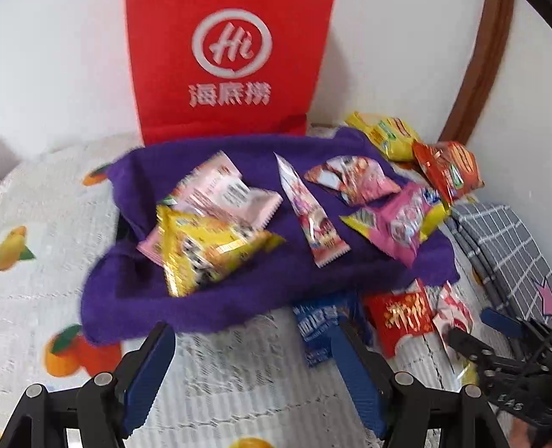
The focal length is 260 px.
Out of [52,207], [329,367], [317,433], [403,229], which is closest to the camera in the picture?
[317,433]

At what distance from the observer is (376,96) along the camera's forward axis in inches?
18.48

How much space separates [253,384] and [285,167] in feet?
0.682

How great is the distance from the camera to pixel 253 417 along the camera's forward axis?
14.6cm

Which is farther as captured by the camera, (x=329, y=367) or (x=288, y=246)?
(x=288, y=246)

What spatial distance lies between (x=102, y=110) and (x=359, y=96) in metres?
0.468

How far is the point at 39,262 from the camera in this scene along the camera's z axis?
0.619ft

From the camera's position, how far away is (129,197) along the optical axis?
0.222 meters

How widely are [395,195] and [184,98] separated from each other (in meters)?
0.261

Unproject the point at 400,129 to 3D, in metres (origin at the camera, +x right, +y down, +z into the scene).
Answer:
(0.236, -0.184, 0.431)

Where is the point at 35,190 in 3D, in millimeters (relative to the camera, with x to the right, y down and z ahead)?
(-344, -66, 256)

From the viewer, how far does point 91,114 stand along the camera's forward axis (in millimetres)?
324

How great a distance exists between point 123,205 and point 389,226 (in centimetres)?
25.0

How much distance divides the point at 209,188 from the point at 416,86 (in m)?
0.534

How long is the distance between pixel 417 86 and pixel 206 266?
1.926 ft

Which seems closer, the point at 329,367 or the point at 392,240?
the point at 329,367

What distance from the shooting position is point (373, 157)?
35.2 centimetres

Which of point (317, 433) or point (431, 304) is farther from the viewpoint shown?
point (431, 304)

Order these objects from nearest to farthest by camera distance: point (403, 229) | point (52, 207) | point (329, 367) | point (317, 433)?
point (317, 433) → point (329, 367) → point (403, 229) → point (52, 207)

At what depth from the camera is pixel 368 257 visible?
253 millimetres

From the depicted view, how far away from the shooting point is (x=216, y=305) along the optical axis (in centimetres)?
17.0

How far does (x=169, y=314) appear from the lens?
0.162 m

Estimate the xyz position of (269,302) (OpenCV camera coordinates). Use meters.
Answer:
(-0.004, 0.058, 0.186)
